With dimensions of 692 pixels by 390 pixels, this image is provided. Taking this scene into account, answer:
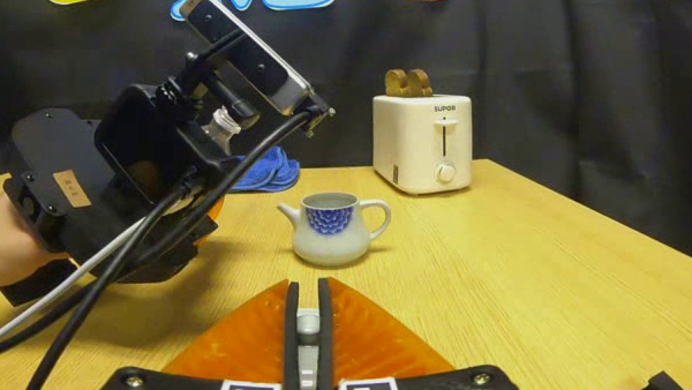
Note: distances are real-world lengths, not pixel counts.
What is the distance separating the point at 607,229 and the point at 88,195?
51.5 cm

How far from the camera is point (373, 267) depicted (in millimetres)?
365

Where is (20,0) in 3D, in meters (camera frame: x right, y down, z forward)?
(-0.795, -0.488, 0.507)

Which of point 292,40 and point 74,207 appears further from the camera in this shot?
point 292,40

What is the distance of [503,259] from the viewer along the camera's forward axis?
357 mm

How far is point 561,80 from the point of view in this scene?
671 millimetres

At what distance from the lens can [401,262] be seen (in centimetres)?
37.1

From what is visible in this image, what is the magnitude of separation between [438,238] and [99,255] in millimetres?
354

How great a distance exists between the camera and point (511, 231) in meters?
0.419

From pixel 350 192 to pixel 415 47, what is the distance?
383 millimetres

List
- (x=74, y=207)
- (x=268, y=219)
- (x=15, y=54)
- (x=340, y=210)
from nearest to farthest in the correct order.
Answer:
(x=74, y=207) → (x=340, y=210) → (x=268, y=219) → (x=15, y=54)

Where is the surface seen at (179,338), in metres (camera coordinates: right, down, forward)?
(-0.121, 0.133, 0.246)

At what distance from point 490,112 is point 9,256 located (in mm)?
863

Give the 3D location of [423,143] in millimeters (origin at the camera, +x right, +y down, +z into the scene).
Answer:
(116, -83, 535)

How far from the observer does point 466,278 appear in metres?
0.330

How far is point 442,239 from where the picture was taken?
41.9cm

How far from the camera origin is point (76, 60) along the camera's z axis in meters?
0.611

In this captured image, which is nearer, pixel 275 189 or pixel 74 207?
pixel 74 207

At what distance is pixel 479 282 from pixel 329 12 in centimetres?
63.1

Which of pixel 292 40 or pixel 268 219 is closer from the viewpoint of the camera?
pixel 268 219

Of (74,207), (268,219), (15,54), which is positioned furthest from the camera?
(15,54)

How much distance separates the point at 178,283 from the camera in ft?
1.071

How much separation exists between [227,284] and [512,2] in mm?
839
